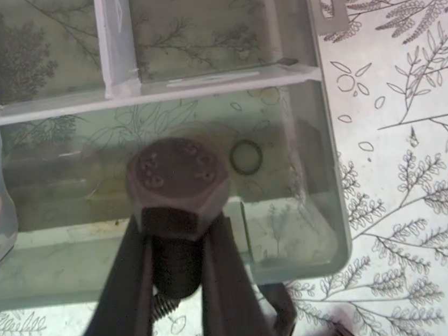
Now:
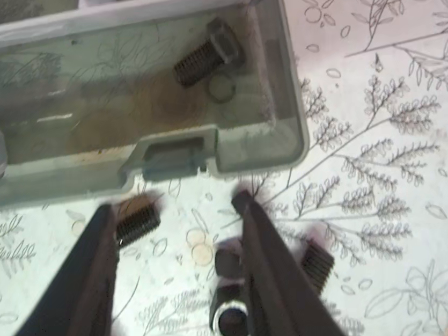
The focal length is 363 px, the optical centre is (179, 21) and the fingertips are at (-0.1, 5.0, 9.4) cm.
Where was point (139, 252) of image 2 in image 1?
[158, 329]
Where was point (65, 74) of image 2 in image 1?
[80, 136]
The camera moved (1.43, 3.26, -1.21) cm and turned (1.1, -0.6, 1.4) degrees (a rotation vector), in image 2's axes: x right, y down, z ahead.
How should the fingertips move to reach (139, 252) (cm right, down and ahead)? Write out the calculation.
Match in image 1: (158, 329)
Lens distortion: small
With the camera's turn undone = (158, 329) rotated by (-1.1, 0.6, -1.4) degrees = (169, 341)
Disparity in y = 341 - 252 = 89 px
Pixels from centre = 341 - 21 = 320 px
Depth = (focal length × move down - pixels from centre × move ahead) / disparity = (363 × 3.26 - 320 × (-1.21)) / 89 = (1183.38 - (-387.2)) / 89 = 1570.58 / 89 = 17.6 cm
Right of the camera ≈ -1.9 cm
Down from the camera ≈ 10.5 cm
From the fingertips = (right, down, depth) - fingertips = (-1.9, 10.5, 17.6) - (-0.1, 5.0, 9.4) = (-1.8, 5.5, 8.2) cm
Between the fingers? no
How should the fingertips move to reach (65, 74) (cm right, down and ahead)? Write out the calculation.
Match in image 1: (80, 136)
Lens distortion: small
With the camera's turn undone = (80, 136) rotated by (-1.1, 0.6, -1.4) degrees = (86, 146)
Disparity in y = 146 - 74 = 72 px
Pixels from centre = 146 - 21 = 125 px
Depth = (focal length × move down - pixels from centre × move ahead) / disparity = (363 × 3.26 - 125 × (-1.21)) / 72 = (1183.38 - (-151.25)) / 72 = 1334.63 / 72 = 18.5 cm
Right of the camera ≈ -5.8 cm
Down from the camera ≈ 2.5 cm
From the fingertips = (right, down, depth) - fingertips = (-5.8, 2.5, 18.5) - (-0.1, 5.0, 9.4) = (-5.7, -2.5, 9.1) cm
Between the fingers? no
